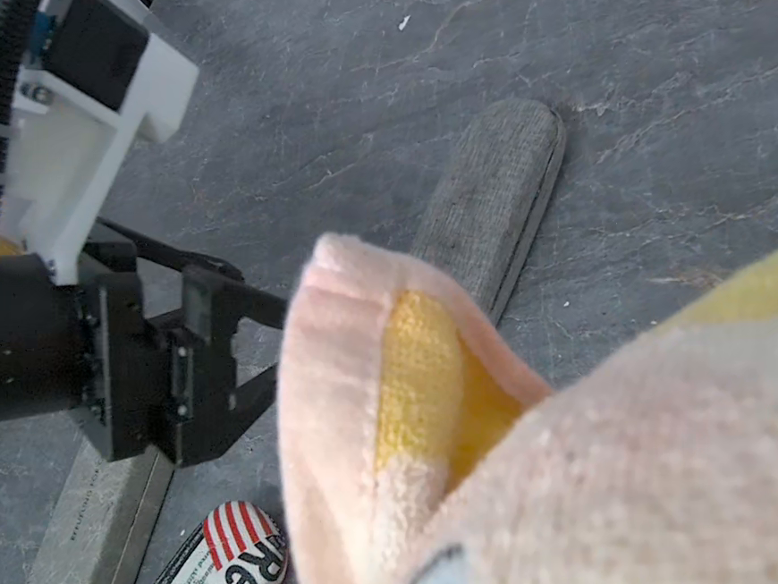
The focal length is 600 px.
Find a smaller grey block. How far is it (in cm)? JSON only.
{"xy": [86, 564], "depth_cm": 38.8}
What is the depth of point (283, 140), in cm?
50.2
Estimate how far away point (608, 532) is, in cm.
5.3
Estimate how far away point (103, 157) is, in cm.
20.5
